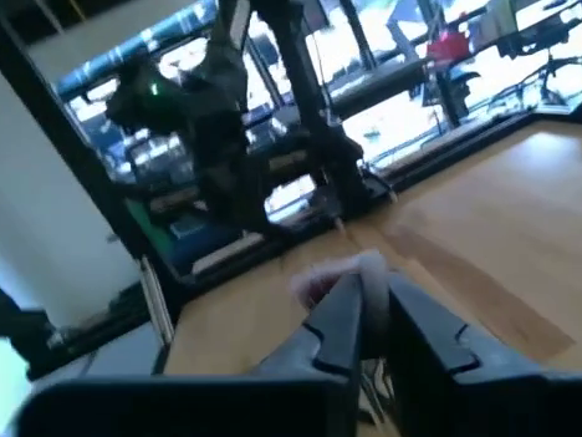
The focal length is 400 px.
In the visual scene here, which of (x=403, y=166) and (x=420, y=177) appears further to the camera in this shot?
(x=403, y=166)

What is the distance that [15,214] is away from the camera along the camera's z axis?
3009 millimetres

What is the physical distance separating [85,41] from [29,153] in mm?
851

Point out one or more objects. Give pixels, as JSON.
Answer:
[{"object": "thin handle", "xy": [364, 387]}]

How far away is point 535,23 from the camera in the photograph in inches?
88.90

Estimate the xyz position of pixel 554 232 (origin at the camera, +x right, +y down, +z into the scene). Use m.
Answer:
(0.286, 0.015, 0.406)

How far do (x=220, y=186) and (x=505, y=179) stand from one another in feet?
1.357

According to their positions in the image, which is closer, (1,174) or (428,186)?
(428,186)

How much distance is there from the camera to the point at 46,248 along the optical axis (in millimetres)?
3101

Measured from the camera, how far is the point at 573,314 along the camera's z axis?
30.4 centimetres

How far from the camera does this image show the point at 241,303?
0.630 meters

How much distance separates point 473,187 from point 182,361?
49.2 centimetres

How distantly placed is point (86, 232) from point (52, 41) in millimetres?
1291

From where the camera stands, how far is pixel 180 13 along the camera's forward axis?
2.821 m

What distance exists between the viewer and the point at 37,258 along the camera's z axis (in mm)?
3105

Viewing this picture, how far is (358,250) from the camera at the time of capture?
0.594m

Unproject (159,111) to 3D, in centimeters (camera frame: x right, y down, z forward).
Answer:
(-13.5, -11.2, 43.5)

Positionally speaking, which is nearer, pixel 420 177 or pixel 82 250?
pixel 420 177
